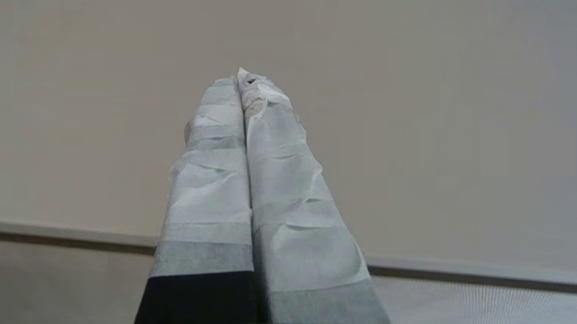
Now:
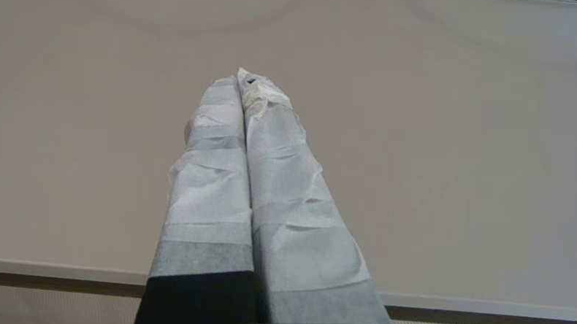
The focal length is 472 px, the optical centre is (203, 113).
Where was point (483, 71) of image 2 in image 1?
[515, 16]
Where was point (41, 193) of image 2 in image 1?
[42, 147]
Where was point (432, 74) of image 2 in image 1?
[460, 19]
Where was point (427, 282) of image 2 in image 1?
[441, 243]
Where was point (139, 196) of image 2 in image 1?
[143, 151]
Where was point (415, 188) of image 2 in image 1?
[434, 144]
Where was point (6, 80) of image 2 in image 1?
[2, 25]
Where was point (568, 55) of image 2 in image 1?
out of view
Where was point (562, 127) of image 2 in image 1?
out of view
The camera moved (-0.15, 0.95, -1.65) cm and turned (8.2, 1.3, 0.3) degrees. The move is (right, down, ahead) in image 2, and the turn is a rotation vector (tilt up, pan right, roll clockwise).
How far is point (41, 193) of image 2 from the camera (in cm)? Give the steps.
In image 1: (42, 147)
Lens distortion: small
With the camera's turn undone = (42, 147) rotated by (-8.2, -1.3, -0.3) degrees = (27, 218)
Disparity in y = 218 - 193 = 25 px
Pixels from centre = 218 - 113 = 105 px
Depth = (focal length * move down - pixels from centre * move ahead) / disparity = (472 * 0.95 - 105 * (-1.65)) / 25 = (448.4 - (-173.25)) / 25 = 621.65 / 25 = 24.9 cm
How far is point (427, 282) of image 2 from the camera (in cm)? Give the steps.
In image 1: (441, 243)
Lens distortion: small
With the camera's turn undone = (441, 243) rotated by (-8.2, -1.3, -0.3) degrees = (440, 316)
Disparity in y = 316 - 282 = 34 px
Pixels from centre = 316 - 113 = 203 px
Depth = (focal length * move down - pixels from centre * move ahead) / disparity = (472 * 0.95 - 203 * (-1.65)) / 34 = (448.4 - (-334.95)) / 34 = 783.35 / 34 = 23.0 cm
